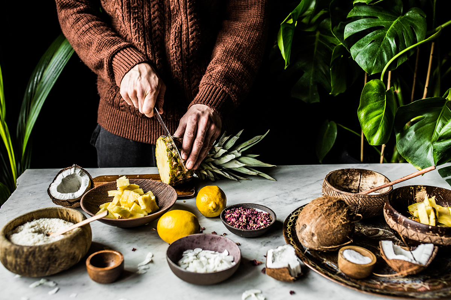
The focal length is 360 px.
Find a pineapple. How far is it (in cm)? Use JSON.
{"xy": [212, 162], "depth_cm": 95.0}
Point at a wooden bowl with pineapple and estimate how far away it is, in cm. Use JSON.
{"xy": [130, 201], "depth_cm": 72.1}
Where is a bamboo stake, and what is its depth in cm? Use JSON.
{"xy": [383, 144], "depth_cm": 118.1}
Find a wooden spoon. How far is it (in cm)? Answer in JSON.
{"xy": [398, 180], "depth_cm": 68.9}
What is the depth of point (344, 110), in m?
1.444
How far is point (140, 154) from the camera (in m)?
1.065
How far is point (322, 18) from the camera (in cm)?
113.1
